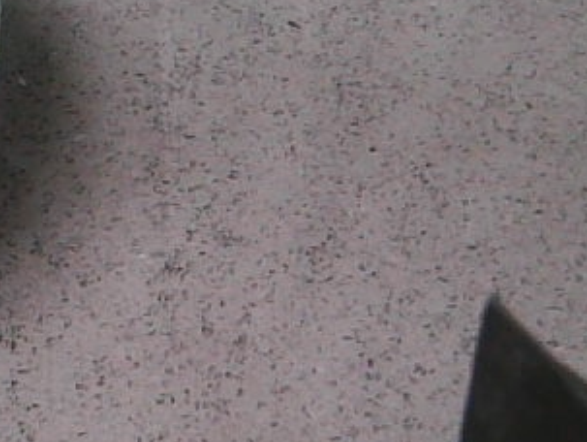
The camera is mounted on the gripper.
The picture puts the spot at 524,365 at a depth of eleven centimetres.
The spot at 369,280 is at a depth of thirty-three centimetres.
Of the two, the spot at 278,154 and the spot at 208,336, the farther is the spot at 278,154.
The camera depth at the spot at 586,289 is thirty-four centimetres.
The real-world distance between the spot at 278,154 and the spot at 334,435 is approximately eleven centimetres.
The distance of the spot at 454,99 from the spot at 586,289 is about nine centimetres.
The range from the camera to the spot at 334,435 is thirty centimetres.
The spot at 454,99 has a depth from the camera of thirty-eight centimetres.
